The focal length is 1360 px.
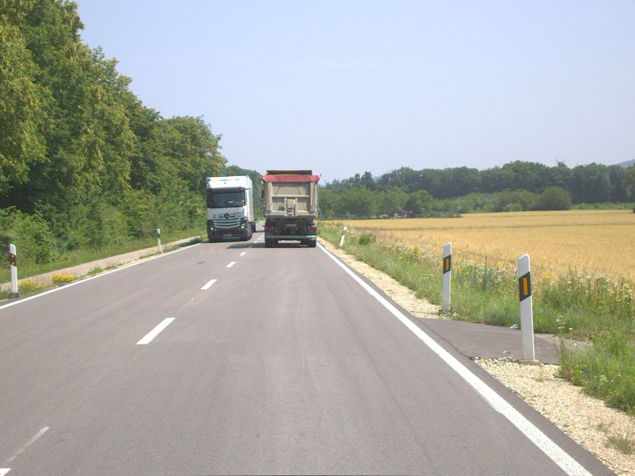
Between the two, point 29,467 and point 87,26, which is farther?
point 87,26

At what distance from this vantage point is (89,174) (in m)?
63.3

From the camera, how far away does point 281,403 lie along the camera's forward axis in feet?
35.9

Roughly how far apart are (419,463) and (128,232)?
69.8 m

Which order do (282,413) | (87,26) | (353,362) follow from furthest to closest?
(87,26) > (353,362) > (282,413)

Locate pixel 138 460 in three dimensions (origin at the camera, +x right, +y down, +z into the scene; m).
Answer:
(-1.10, 1.37, 8.39)

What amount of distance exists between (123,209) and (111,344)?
193 ft

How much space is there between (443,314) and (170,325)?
477 centimetres

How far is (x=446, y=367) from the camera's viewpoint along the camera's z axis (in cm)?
1359

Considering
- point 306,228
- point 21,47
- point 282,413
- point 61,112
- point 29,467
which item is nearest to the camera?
point 29,467

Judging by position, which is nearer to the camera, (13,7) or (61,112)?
(13,7)

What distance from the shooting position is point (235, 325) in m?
18.6

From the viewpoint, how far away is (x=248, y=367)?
13430 millimetres

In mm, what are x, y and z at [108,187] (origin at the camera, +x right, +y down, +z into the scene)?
(-10594, -2519, 68740)

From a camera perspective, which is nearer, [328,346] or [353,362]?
[353,362]

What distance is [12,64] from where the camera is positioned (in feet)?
151

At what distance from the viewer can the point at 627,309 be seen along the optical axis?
20.1 meters

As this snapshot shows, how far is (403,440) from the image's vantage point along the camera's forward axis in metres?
9.28

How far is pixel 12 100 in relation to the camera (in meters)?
46.7

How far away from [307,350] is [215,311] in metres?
6.14

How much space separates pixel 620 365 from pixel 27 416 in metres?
5.52

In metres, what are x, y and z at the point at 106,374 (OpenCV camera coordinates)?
(-2.00, 1.29, 12.86)

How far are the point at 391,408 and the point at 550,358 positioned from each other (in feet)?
16.2
